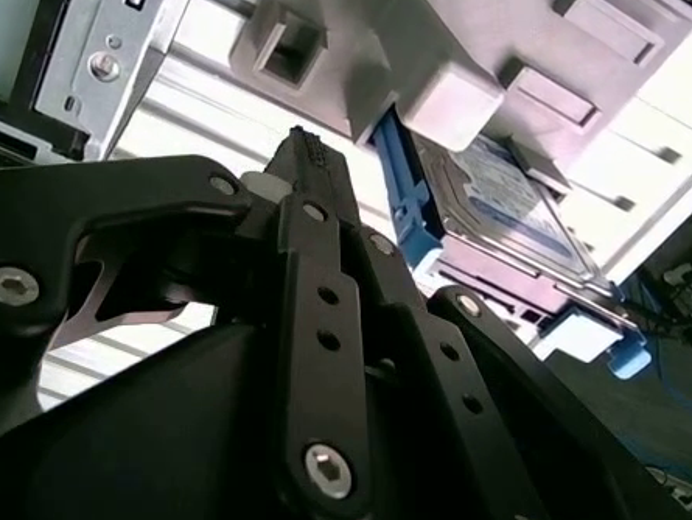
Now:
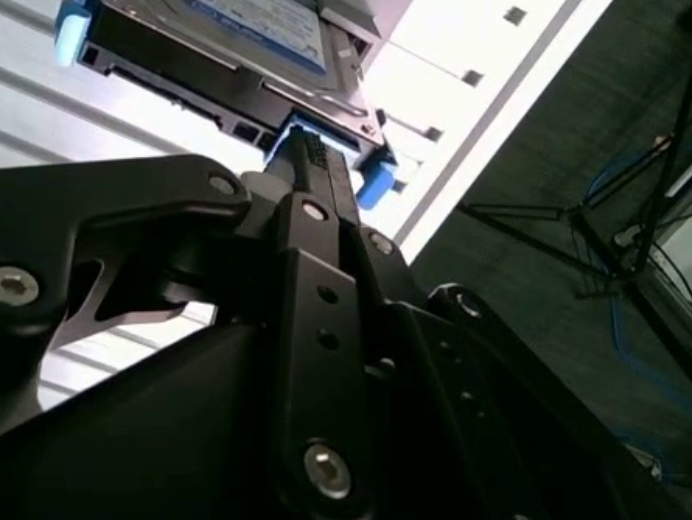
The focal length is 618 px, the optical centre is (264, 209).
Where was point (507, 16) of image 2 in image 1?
[661, 154]
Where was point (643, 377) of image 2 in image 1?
[686, 409]
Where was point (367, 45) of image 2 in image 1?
[561, 196]
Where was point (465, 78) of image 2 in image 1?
[617, 203]
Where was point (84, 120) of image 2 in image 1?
hidden
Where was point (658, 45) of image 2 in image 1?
out of view
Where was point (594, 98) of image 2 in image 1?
hidden
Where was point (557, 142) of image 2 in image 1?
hidden
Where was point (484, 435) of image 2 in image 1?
on the gripper
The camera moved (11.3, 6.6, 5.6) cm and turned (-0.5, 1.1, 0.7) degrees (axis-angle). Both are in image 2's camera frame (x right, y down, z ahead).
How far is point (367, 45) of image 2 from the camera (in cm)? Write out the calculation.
Same point in image 1: (561, 196)
Lens distortion: small
Corrected for the turn = (561, 196) rotated by (0.5, -1.1, -0.7) degrees = (546, 187)
Disparity in x = 546 - 367 = 179 px
Pixels from centre = 546 - 264 = 282 px
Depth = (focal length × move right - pixels from centre × move ahead) / disparity = (618 × 11.3 - 282 × 5.6) / 179 = (6983.4 - 1579.2) / 179 = 5404.2 / 179 = 30.2 cm
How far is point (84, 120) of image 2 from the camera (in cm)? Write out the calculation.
Same point in image 1: hidden, so can't triangulate
Depth by eye ≈ 37.0 cm
